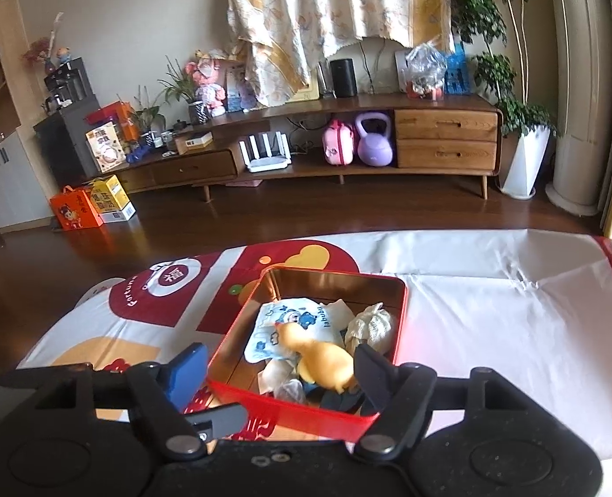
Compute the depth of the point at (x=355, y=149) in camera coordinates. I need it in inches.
63.8
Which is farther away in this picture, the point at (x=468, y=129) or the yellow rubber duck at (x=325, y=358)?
point at (x=468, y=129)
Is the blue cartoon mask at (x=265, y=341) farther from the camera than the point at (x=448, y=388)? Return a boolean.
true
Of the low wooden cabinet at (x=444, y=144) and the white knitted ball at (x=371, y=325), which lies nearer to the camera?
white knitted ball
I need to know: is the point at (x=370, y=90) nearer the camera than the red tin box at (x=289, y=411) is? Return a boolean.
false
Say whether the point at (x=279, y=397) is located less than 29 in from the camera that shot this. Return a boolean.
true
